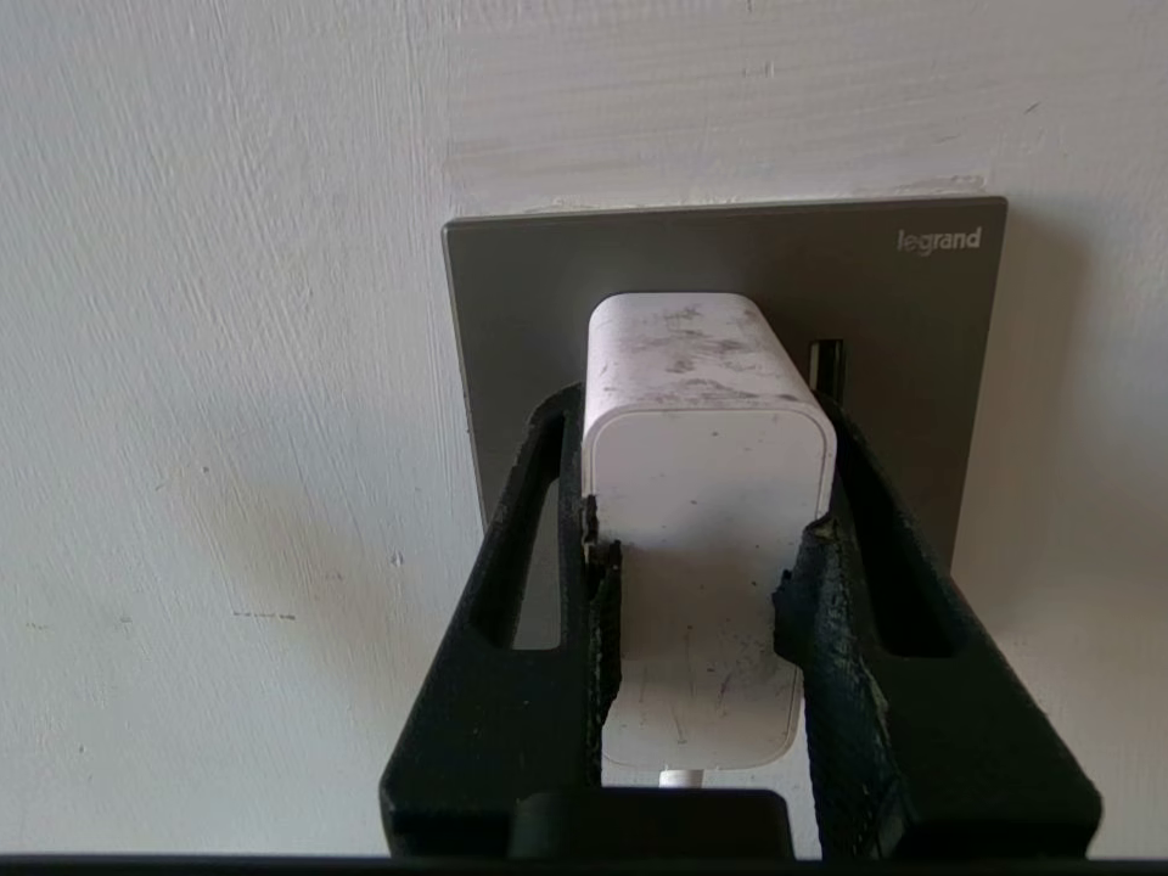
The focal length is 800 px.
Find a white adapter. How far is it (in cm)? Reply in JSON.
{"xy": [707, 464], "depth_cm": 10.0}
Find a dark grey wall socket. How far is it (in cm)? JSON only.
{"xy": [910, 318], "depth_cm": 13.3}
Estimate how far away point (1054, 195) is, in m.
0.13
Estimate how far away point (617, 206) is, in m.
0.13
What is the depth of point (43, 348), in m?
0.15
